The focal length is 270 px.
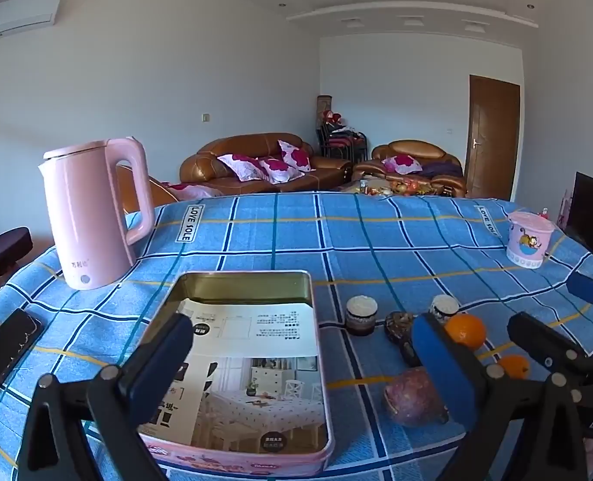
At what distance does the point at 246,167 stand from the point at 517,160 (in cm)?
402.9

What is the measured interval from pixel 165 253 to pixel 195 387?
0.276 meters

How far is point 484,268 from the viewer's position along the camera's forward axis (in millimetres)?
357

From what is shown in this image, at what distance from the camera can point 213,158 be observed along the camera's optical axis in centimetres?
240.0

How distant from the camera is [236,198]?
513 millimetres

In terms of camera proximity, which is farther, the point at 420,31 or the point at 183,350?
the point at 420,31

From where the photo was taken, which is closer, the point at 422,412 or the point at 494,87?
the point at 422,412

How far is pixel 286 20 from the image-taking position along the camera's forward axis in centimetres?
300.8

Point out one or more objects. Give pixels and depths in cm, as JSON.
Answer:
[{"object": "printed leaflet", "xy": [248, 359], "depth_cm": 22.8}]

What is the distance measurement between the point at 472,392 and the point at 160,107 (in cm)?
274.1

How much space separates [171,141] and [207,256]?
2.386m

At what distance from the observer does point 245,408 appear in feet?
0.587

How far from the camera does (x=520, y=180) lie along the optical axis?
297.4 centimetres

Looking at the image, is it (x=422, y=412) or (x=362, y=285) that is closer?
(x=422, y=412)

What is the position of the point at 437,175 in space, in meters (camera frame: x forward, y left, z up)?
(3.080, -1.864, 0.868)

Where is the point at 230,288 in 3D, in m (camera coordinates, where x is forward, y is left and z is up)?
(0.299, 0.076, -0.056)

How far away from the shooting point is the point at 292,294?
0.991ft

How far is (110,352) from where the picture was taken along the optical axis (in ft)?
0.693
